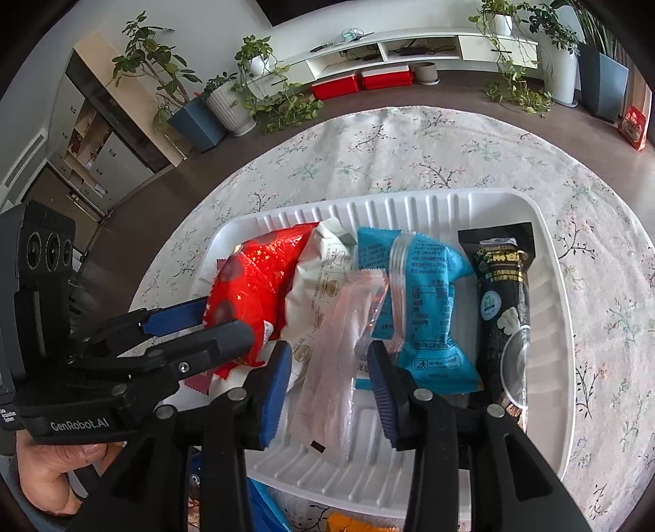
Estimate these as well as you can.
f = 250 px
Which is closer to the camera if you compare point (x=351, y=383) and point (x=254, y=257)?
=> point (x=351, y=383)
Which of the two, point (x=389, y=489) or point (x=334, y=115), is further from the camera?
=> point (x=334, y=115)
If I'm looking through this camera, how far away is point (x=169, y=188)? Roughly is fine. Write numbers in words.
=> one hundred ninety-six centimetres
Can you see whether point (x=476, y=264) or point (x=288, y=296) is farther from the camera?
=> point (x=288, y=296)
What's the as-the-crow-flies distance from point (x=476, y=264) to point (x=334, y=115)? Roughly is fine. Write numbers in words.
=> one hundred fifty-eight centimetres
Report the point-to-point distance between point (x=351, y=383) and point (x=254, y=257). Roughly is fine. Write numbers in words.
=> ten centimetres
